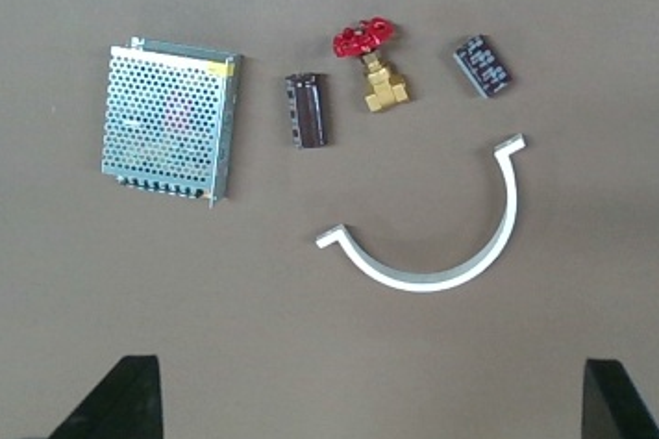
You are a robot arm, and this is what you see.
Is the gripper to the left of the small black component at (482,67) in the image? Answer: yes
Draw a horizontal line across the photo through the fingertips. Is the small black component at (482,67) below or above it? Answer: above
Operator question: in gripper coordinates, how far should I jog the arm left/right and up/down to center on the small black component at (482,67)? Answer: right: 0.06 metres and up: 0.07 metres
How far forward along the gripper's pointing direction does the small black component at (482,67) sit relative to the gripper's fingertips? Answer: ~0.44 metres
